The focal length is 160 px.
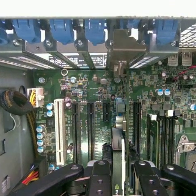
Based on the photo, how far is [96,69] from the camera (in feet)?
0.70

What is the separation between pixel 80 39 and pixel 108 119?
13.1cm

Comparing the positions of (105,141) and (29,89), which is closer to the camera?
(29,89)

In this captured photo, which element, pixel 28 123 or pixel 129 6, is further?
pixel 28 123

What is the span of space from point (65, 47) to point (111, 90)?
0.12 m

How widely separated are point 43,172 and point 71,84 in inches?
4.64

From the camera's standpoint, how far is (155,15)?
6.3cm

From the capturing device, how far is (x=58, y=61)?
0.16m

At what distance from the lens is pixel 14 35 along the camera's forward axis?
0.10 m

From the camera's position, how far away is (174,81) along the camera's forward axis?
0.627 ft

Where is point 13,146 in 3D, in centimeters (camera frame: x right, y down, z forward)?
(-9.3, 5.3, 18.2)

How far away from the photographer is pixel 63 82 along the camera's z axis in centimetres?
21.6

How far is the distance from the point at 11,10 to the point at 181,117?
0.22 meters

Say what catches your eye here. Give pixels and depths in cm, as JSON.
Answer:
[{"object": "green motherboard", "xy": [97, 89], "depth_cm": 21.5}, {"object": "grey metal bracket", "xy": [120, 46], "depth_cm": 10.6}, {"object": "thin dark gpu card", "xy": [118, 143], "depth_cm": 14.5}]

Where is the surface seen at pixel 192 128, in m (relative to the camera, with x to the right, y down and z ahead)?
(0.132, 0.043, 0.214)

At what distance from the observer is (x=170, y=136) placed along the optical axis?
213 mm

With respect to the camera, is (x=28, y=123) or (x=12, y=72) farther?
(x=28, y=123)

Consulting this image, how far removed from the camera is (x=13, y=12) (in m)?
0.07
